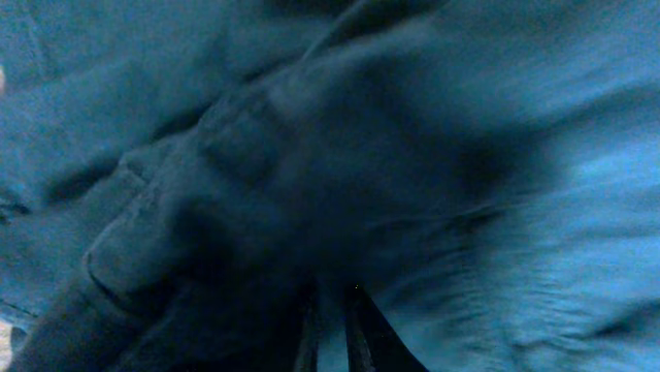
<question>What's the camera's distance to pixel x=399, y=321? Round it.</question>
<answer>Depth: 4 inches.</answer>
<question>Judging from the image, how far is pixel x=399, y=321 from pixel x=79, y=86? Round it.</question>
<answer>My estimate is 5 inches.</answer>
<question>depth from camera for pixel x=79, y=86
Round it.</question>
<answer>The camera is 4 inches from pixel x=79, y=86.</answer>
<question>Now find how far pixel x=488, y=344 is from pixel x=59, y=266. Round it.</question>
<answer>Estimated: 5 inches.</answer>
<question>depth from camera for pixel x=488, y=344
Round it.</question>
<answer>The camera is 4 inches from pixel x=488, y=344.</answer>
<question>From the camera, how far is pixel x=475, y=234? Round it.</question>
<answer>Close to 4 inches.</answer>
